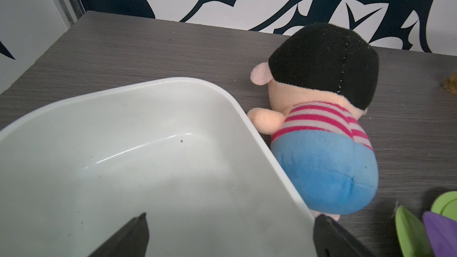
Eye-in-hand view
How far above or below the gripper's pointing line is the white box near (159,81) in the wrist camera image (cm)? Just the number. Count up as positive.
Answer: 5.0
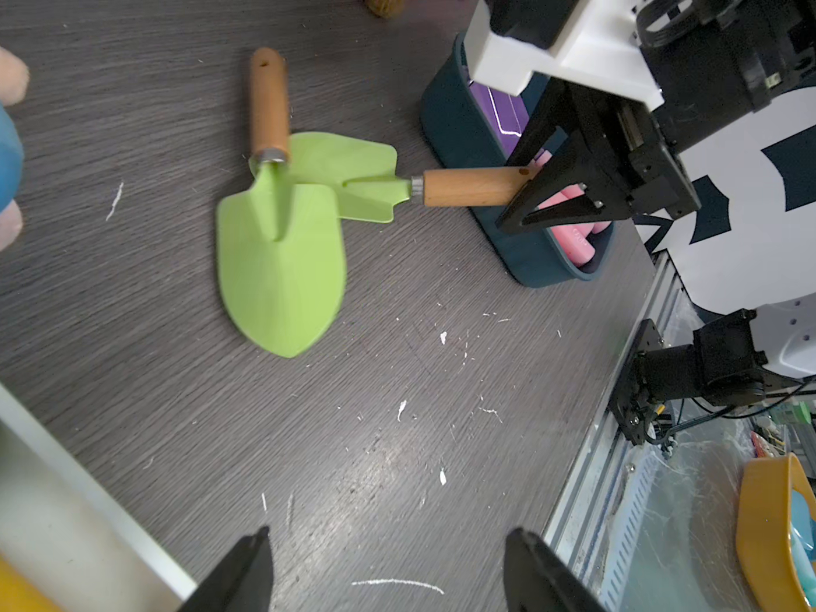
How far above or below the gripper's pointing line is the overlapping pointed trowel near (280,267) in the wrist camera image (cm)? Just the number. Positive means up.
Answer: 2.1
